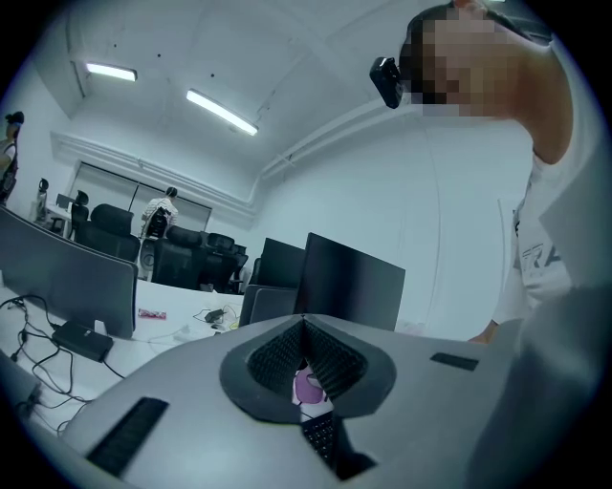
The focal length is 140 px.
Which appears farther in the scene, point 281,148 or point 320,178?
point 281,148

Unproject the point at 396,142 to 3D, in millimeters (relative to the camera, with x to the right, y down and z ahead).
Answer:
(1088, -1193, 1312)

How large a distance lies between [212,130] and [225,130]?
307mm

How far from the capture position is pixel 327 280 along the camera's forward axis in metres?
0.372

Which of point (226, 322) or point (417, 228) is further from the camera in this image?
point (417, 228)

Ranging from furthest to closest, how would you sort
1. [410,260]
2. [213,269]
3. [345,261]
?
[213,269], [410,260], [345,261]

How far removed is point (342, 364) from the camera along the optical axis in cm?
7.0

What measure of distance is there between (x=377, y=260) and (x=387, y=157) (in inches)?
60.75

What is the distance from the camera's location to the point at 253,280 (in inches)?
86.06

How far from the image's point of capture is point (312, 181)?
2.310 meters

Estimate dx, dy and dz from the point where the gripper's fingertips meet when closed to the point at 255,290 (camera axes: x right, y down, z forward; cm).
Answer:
(-19.7, 13.2, 43.3)

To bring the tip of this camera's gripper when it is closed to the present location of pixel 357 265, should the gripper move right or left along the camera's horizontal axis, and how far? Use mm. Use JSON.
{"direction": "right", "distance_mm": 160}

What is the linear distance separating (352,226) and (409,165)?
2.937 ft

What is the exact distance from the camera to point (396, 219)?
1.192m

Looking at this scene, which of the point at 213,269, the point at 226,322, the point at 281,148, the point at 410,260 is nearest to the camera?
the point at 226,322

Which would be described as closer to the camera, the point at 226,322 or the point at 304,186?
the point at 226,322

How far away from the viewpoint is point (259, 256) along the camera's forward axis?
2.975 meters

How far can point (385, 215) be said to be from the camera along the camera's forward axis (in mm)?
1277

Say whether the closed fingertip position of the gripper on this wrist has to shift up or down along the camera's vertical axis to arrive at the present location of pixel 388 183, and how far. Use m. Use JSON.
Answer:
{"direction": "up", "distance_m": 0.685}

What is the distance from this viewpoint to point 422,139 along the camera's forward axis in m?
1.078

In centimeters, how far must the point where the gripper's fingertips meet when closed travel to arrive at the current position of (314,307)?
26.3

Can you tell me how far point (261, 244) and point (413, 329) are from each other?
286.8 centimetres

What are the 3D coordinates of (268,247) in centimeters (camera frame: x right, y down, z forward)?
(-16.8, 1.7, 67.6)

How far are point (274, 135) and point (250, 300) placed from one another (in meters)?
3.069

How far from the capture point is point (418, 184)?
107.8 centimetres

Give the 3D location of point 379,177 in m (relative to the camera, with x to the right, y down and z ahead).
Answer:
(0.842, -0.749, 1.415)

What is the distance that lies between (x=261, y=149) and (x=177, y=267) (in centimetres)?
292.4
